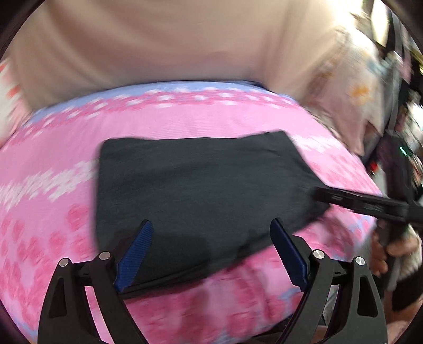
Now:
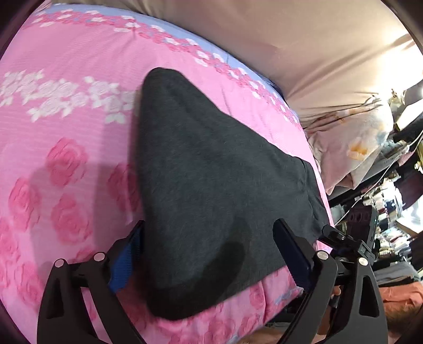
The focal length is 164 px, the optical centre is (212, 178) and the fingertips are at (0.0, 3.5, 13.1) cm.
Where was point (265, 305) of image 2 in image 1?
[263, 301]
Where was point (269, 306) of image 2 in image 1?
[270, 301]
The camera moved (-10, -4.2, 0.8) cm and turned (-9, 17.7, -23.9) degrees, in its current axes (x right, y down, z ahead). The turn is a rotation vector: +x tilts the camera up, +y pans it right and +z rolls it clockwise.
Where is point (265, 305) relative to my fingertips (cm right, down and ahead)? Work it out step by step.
Same point in image 1: (263, 301)
Lens distortion: too large to triangulate
Depth by eye ≈ 13.7 cm
Right of the camera ≈ 6.0 cm
Down from the camera ≈ 14.4 cm
Offset = (right, down, depth) - fingertips = (6.0, 14.4, 13.7) - (0.0, 3.5, 13.1) = (6.0, 10.9, 0.6) cm
Between the fingers? no
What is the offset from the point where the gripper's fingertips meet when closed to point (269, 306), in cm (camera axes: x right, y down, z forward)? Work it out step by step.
Same point in image 1: (270, 301)
Lens distortion: too large to triangulate
Depth by eye ≈ 14.0 cm
Right of the camera ≈ 6.7 cm
Down from the camera ≈ 15.0 cm
Offset = (right, down, depth) - fingertips = (6.7, 15.0, 14.0) - (0.0, 3.5, 13.1) = (6.7, 11.5, 0.9) cm
Between the fingers? no
